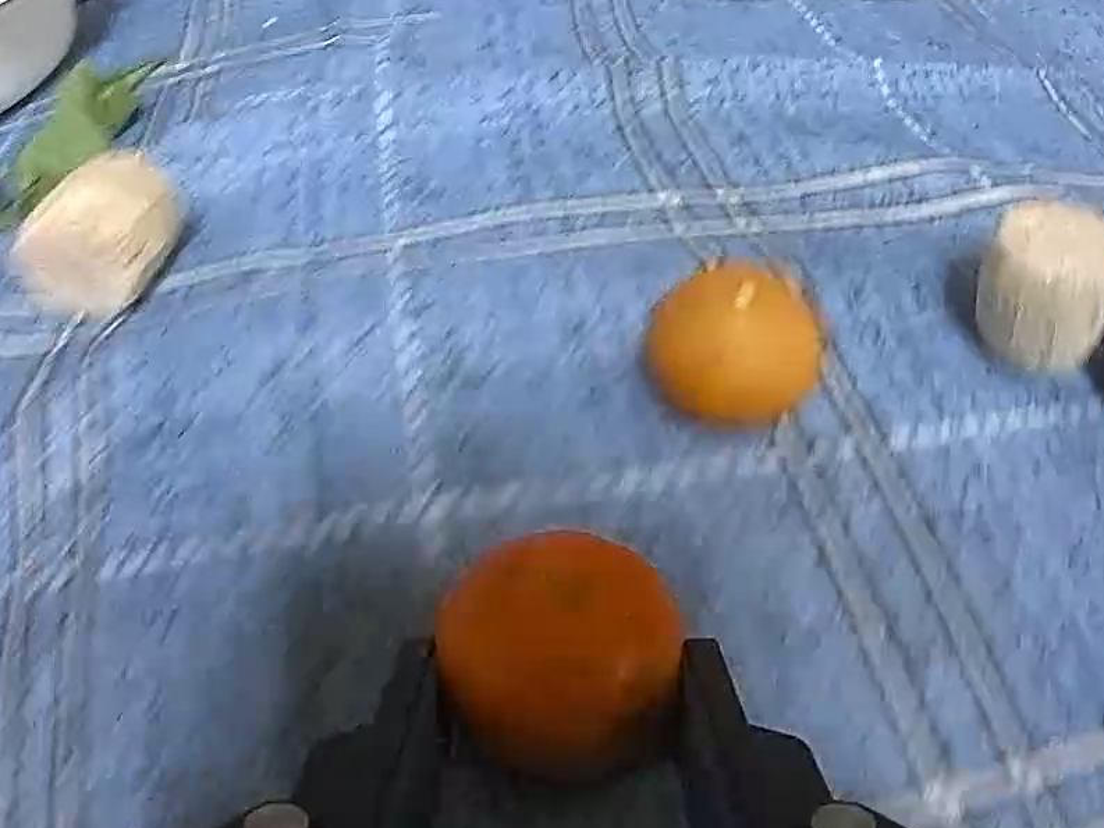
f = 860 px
Question: What's the distance from my viewpoint to the orange fruit at 564,632?
[A] 0.107 m [B] 0.039 m [C] 0.179 m [D] 0.064 m
Answer: A

Question: Before the grasp: does the orange fruit at 564,632 fit within a 0.05 m grip aperture?
[A] Yes [B] No
Answer: A

